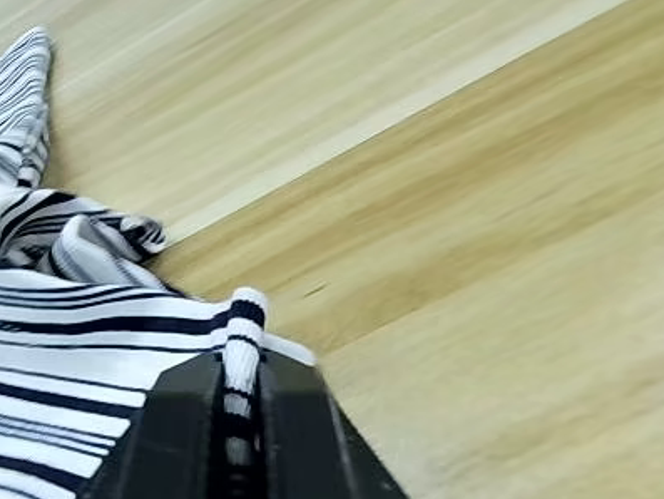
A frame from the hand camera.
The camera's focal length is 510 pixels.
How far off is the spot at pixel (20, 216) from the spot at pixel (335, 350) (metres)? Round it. Somewhere around 0.10 metres.
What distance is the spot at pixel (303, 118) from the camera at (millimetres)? Estimated at 171 millimetres.
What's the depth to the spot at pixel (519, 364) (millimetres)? About 96 millimetres.
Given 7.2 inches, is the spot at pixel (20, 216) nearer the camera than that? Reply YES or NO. YES
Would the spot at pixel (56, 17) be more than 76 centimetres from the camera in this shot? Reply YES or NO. NO
